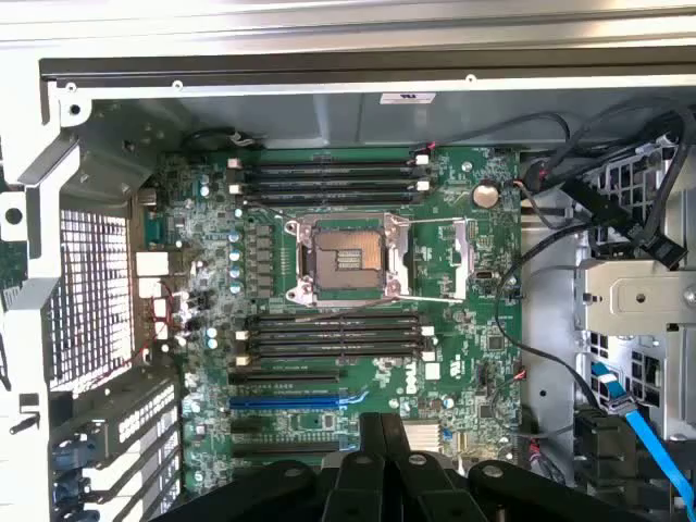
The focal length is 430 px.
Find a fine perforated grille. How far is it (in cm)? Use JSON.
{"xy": [94, 293], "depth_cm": 27.2}
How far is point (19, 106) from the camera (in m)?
0.199
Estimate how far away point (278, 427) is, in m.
0.358
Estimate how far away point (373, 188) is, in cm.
35.0
